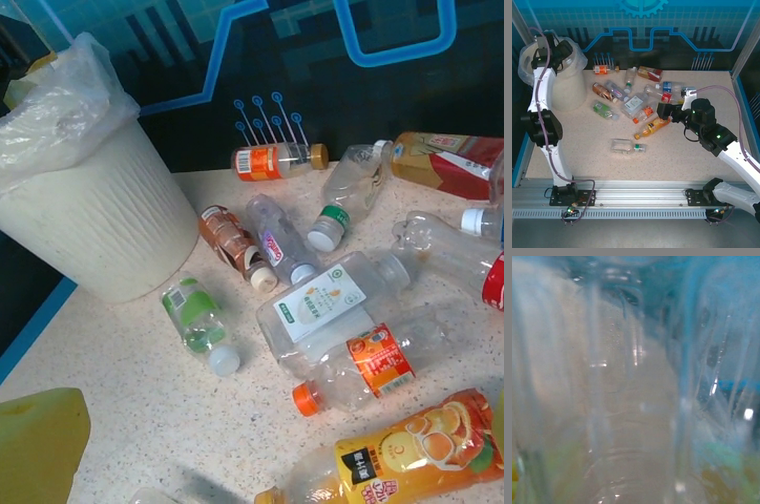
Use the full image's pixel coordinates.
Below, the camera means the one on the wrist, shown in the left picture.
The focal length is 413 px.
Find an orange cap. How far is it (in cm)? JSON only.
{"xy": [306, 399], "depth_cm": 38.7}
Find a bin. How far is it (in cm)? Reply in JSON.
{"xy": [80, 226], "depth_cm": 52.1}
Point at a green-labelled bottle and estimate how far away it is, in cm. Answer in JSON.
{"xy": [195, 322], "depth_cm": 47.5}
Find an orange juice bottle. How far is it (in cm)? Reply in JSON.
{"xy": [417, 456], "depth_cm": 29.4}
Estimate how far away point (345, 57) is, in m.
0.536
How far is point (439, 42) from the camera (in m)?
0.480
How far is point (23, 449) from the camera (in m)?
0.072
